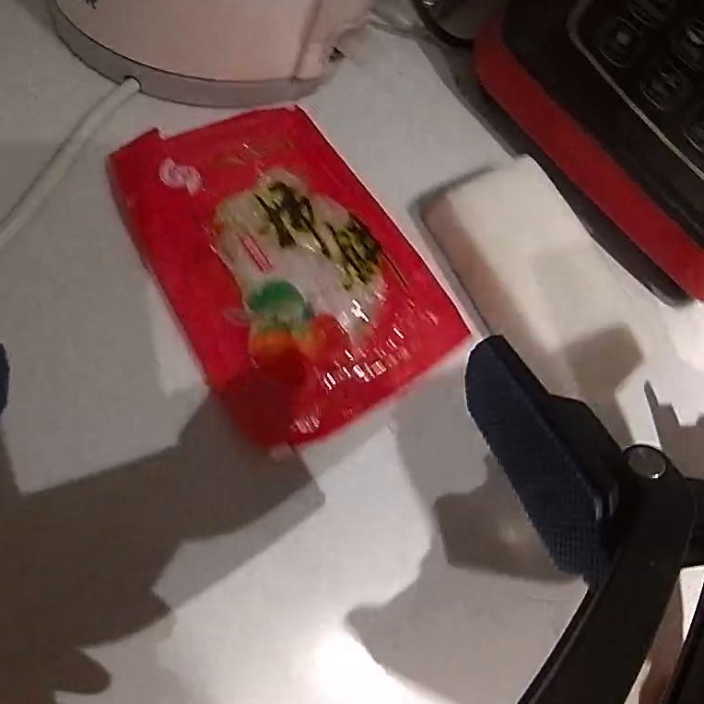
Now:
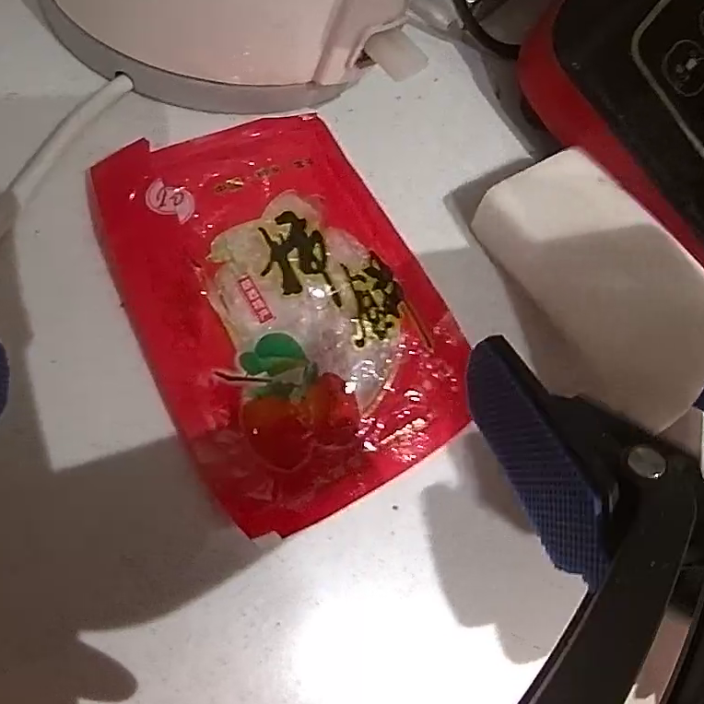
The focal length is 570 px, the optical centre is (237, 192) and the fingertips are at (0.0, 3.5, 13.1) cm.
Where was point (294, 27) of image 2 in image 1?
[275, 29]
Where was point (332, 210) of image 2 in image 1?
[316, 181]
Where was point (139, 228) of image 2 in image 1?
[155, 201]
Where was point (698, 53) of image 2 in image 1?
[628, 28]
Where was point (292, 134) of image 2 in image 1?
[279, 121]
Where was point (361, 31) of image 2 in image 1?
[332, 30]
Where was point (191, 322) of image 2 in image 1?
[203, 273]
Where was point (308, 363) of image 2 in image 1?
[305, 304]
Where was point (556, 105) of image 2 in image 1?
[507, 86]
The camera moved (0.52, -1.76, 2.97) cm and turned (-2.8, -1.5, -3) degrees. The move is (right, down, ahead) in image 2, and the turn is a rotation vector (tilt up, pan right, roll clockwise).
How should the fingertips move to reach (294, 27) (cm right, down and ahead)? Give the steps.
In image 1: (275, 29)
Lens distortion: small
With the camera's turn undone = (275, 29) rotated by (2.8, 1.5, 3) degrees = (300, 1)
Shift in y = 1 - 27 = -26 px
Pixels from centre = 1 - 192 = -191 px
Depth = (focal length * move down - pixels from centre * move ahead) / shift = (570 * (-1.76) - (-191) * 2.97) / (-26) = (-1003.2 - (-567.27)) / (-26) = -435.93 / (-26) = 16.8 cm
Right of the camera ~ 1.7 cm
Down from the camera ~ -5.0 cm
From the fingertips = (right, down, depth) - fingertips = (1.7, -5.0, 16.8) - (0.0, 3.5, 13.1) = (1.7, -8.5, 3.7) cm
Between the fingers? no
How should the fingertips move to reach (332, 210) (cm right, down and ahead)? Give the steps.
In image 1: (316, 181)
Lens distortion: small
With the camera's turn undone = (316, 181) rotated by (2.8, 1.5, 3) degrees = (333, 158)
Shift in y = 158 - 210 = -52 px
Pixels from centre = 158 - 192 = -34 px
Depth = (focal length * move down - pixels from centre * move ahead) / shift = (570 * (-1.76) - (-34) * 2.97) / (-52) = (-1003.2 - (-100.98)) / (-52) = -902.22 / (-52) = 17.4 cm
Right of the camera = (x - centre x) * depth / focal length = (332 - 237) * 17.4 / 570 = 2.9 cm
Down from the camera = (y - centre y) * depth / focal length = (210 - 192) * 17.4 / 570 = 0.5 cm
From the fingertips = (right, down, depth) - fingertips = (2.9, 0.5, 17.4) - (0.0, 3.5, 13.1) = (2.9, -3.0, 4.3) cm
Between the fingers? no
